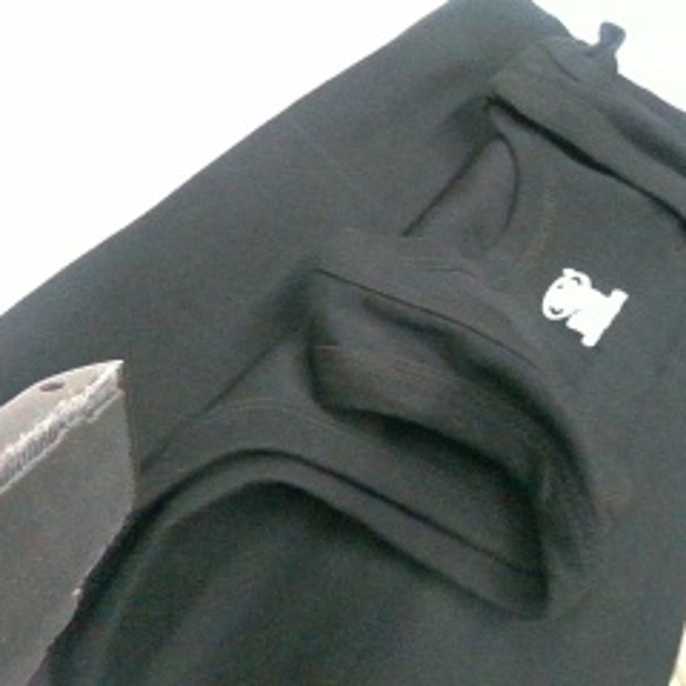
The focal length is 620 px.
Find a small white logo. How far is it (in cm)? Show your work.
Pixel: (587, 304)
Edges: (551, 282), (610, 323)
Size in pixels = √((610 − 551)² + (323 − 282)²) = 72 px
True size ≈ 2.5 cm
Distance = focal length × true size ÷ size in pixels = 620 × 2.5 ÷ 72 = 21.5 cm
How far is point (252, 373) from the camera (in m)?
0.17
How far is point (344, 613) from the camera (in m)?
0.16
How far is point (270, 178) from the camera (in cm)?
23.0
